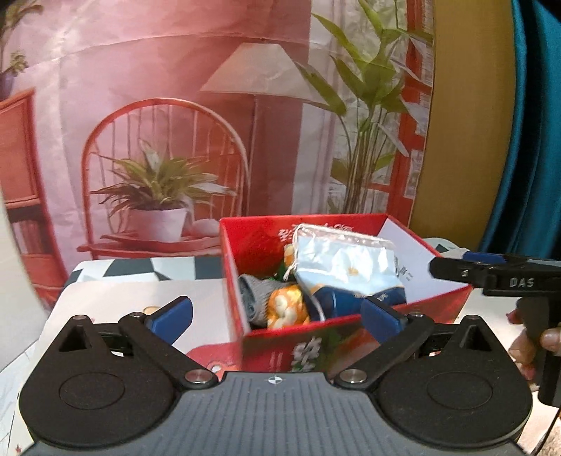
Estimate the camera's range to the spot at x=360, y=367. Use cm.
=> It's about 6.2cm away.
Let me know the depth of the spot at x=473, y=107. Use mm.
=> Close to 497mm.
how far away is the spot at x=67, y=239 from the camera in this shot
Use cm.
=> That's 52.0cm.
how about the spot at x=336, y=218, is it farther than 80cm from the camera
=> no
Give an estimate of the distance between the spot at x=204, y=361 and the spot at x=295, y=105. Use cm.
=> roughly 49.8cm
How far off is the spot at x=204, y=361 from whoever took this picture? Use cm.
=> The depth is 30.0cm.
